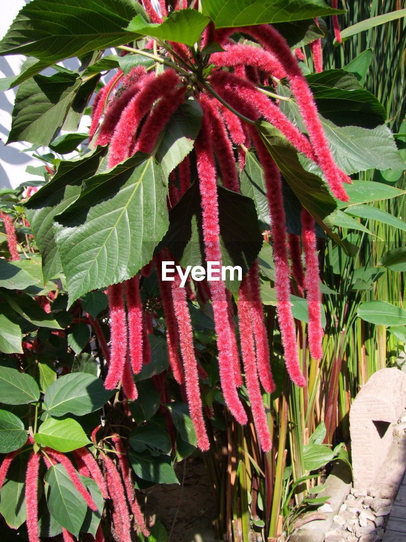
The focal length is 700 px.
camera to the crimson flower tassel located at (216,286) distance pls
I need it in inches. It's about 29.2 inches away.
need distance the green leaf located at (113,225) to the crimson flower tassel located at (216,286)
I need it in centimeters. 13.4 centimeters
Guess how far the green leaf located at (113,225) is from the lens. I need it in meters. Estimated at 0.771 meters.
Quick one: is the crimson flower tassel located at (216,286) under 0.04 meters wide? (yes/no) Yes
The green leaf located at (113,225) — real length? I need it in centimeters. I make the green leaf located at (113,225) about 18.1 centimeters.
